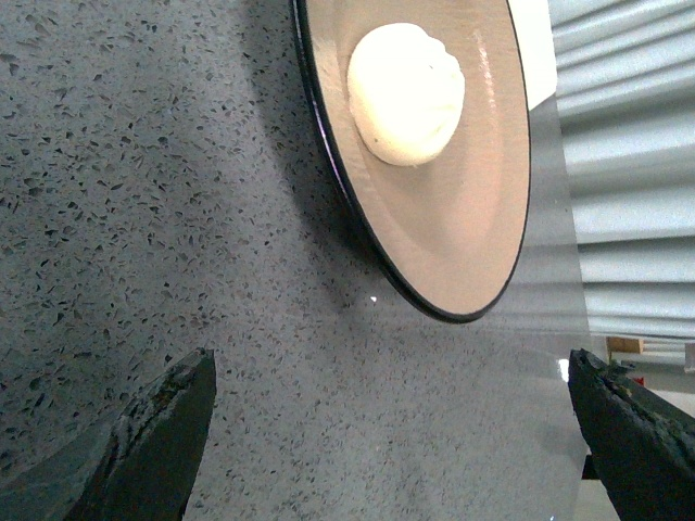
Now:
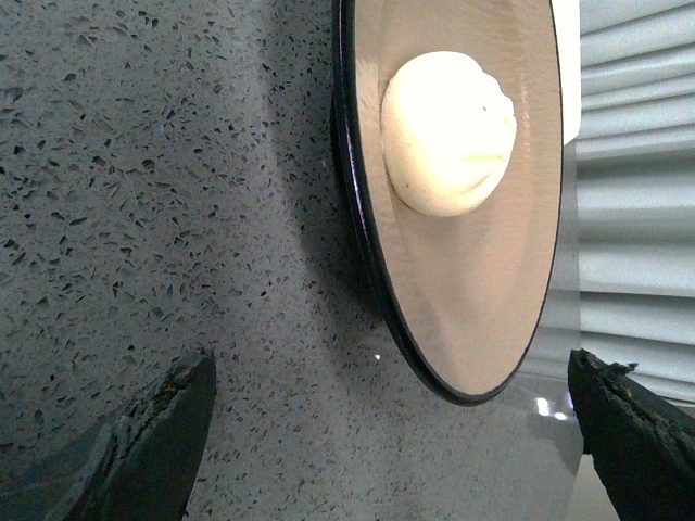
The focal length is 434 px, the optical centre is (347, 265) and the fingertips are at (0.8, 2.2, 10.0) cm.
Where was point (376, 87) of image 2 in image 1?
[335, 59]
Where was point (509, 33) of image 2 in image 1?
[462, 1]
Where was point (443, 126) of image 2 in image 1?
[398, 86]
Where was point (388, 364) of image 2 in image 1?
[384, 305]
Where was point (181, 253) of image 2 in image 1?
[196, 210]
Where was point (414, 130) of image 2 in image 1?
[374, 92]
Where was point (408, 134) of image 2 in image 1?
[369, 95]
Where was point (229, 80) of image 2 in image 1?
[218, 69]
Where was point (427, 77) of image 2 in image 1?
[380, 47]
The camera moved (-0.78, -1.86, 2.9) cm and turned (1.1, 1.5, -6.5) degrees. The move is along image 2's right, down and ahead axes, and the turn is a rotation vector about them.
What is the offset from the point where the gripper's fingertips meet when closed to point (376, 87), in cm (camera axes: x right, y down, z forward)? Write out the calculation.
Same point in image 1: (335, 59)
Lens distortion: small
Corrected for the turn = (335, 59) rotated by (-1.1, -1.5, 6.5) degrees = (347, 68)
Shift in x = 347 - 376 = -29 px
Pixels from centre = 347 - 347 = 0 px
Depth = (focal length * move right - pixels from centre * move ahead) / shift = (434 * (-0.78) - 0 * 2.9) / (-29) = (-338.52 - 0) / (-29) = -338.52 / (-29) = 11.7 cm
Right of the camera = (x - centre x) * depth / focal length = (376 - 347) * 11.7 / 434 = 0.8 cm
Down from the camera = (y - centre y) * depth / focal length = (87 - 265) * 11.7 / 434 = -4.8 cm
Offset = (right, down, depth) - fingertips = (0.8, -4.8, 11.7) - (0.8, 2.2, 10.0) = (0.0, -7.0, 1.7) cm
Would the fingertips close on that exact spot? no
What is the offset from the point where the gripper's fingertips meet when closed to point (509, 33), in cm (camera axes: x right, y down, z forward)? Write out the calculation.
Same point in image 1: (462, 1)
Lens distortion: small
Corrected for the turn = (462, 1) rotated by (-1.1, -1.5, 6.5) degrees = (477, 28)
Shift in x = 477 - 509 = -32 px
Pixels from centre = 477 - 347 = 130 px
Depth = (focal length * move right - pixels from centre * move ahead) / shift = (434 * (-0.78) - 130 * 2.9) / (-32) = (-338.52 - 377) / (-32) = -715.52 / (-32) = 22.4 cm
Right of the camera ~ 8.5 cm
Down from the camera ~ -12.2 cm
Offset = (right, down, depth) - fingertips = (8.5, -12.2, 22.4) - (0.8, 2.2, 10.0) = (7.7, -14.4, 12.4) cm
Would the fingertips close on that exact spot? no
